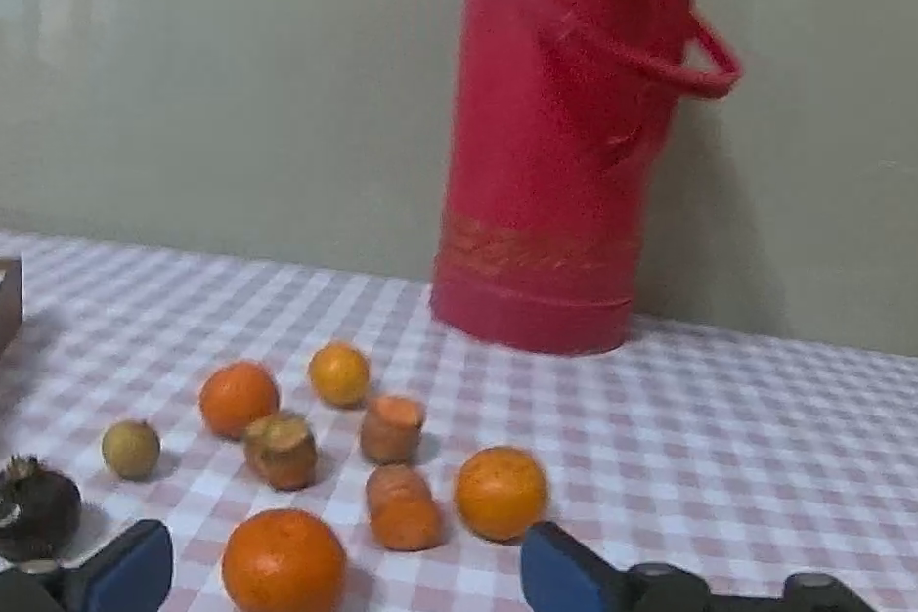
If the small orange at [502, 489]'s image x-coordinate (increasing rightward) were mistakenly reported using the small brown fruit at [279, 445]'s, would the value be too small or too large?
Too small.
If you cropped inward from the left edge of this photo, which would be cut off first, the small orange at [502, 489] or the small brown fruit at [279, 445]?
The small brown fruit.
